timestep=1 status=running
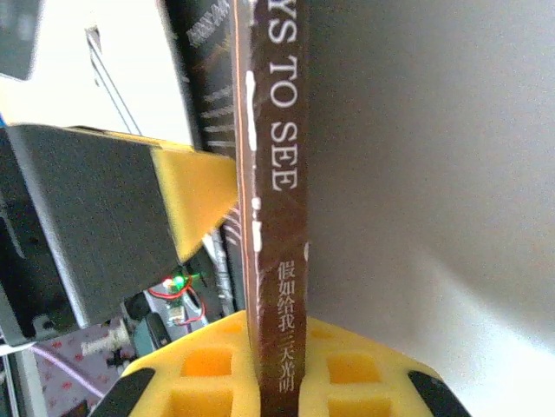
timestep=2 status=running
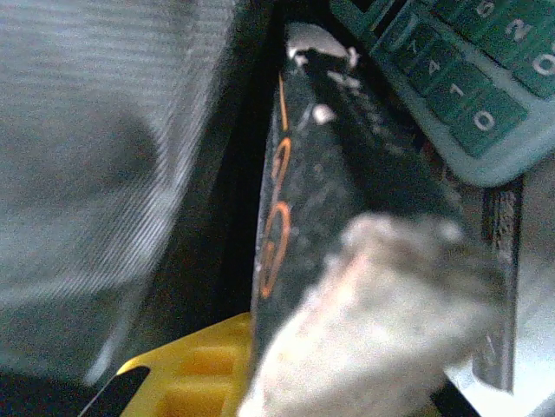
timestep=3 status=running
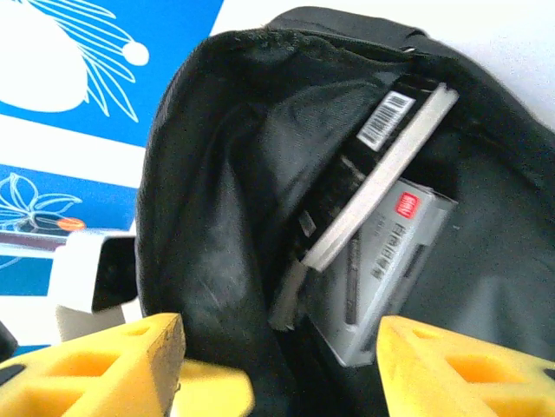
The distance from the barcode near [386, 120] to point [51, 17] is 0.468 meters.
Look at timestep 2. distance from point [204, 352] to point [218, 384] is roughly 0.011 meters
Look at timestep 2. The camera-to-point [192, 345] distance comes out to 0.072 meters.
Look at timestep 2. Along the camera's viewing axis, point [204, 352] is 0.070 meters out.
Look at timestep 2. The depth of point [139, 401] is 0.054 meters.
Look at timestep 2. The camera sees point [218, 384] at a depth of 0.059 meters.
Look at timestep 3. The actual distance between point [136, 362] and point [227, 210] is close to 0.111 meters.
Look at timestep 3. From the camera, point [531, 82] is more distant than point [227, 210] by 0.056 meters.
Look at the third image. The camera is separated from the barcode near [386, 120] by 0.223 meters.
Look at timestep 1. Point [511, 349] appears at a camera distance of 0.084 meters.
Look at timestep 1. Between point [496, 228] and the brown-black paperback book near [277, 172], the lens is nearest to the brown-black paperback book near [277, 172].
